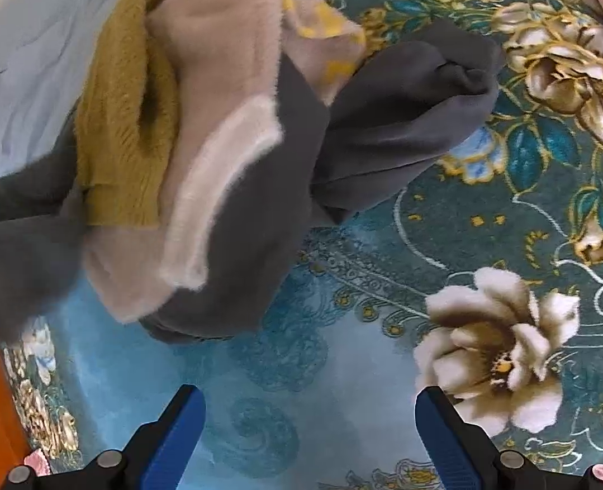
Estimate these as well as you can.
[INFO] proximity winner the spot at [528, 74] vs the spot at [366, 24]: The spot at [528, 74]
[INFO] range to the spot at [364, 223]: 28 cm
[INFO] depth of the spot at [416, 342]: 25 cm
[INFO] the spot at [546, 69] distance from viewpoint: 20 cm
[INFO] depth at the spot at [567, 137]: 20 cm
